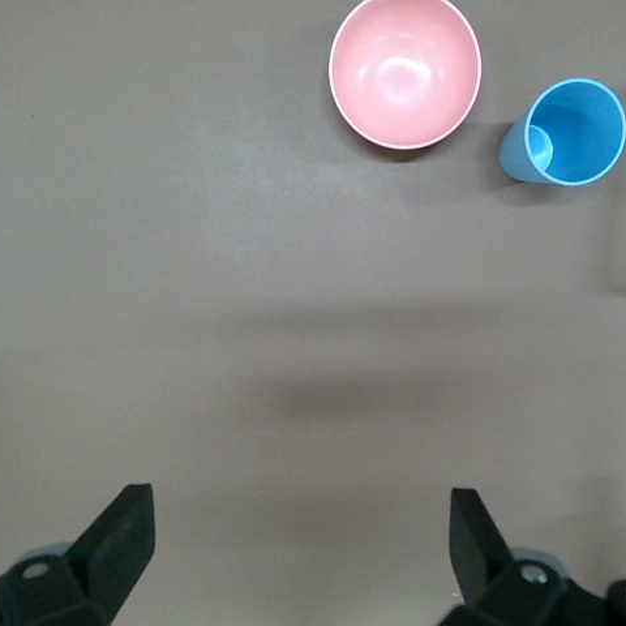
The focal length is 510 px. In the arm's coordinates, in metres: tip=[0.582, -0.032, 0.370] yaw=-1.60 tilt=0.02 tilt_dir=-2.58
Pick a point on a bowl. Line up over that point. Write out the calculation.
Bowl: pixel (404, 68)
Spot straight below the gripper: (322, 325)
Error right in the image: about 0.083 m
Error up in the image: about 0.250 m
Image right, in the arm's axes = (cos(yaw), sin(yaw)) = (cos(-1.60), sin(-1.60)) = (-0.029, -1.000)
Image up, in the arm's axes = (-sin(yaw), cos(yaw)) = (1.000, -0.029)
Move = error right * image right + error up * image up = 0.083 * (-0.029, -1.000) + 0.250 * (1.000, -0.029) = (0.248, -0.090) m
New position = tip + move = (0.582, -0.032) + (0.248, -0.090) = (0.830, -0.122) m
Length of the move = sqrt(0.248^2 + (-0.090)^2) = 0.264 m
Lined up already (within 0.02 m)? 0.264 >= 0.02, so no
